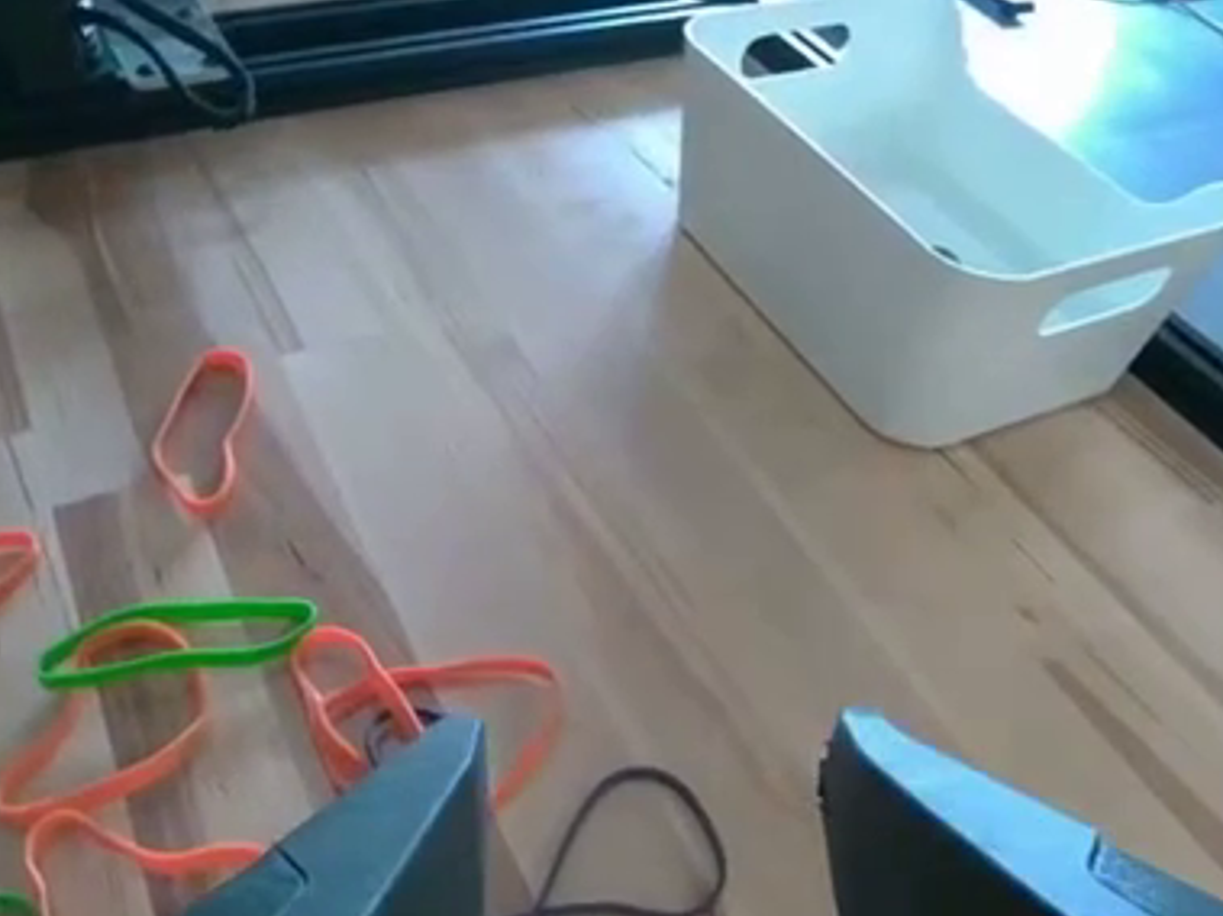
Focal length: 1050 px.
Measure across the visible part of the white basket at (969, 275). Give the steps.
Actual span ≈ 20.4 cm
Edges: (689, 61), (1131, 358)
Apparent span = √((1131 - 689)² + (358 - 61)²) = 533 px
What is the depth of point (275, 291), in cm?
41.8
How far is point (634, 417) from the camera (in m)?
0.39
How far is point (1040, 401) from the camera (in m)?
0.39
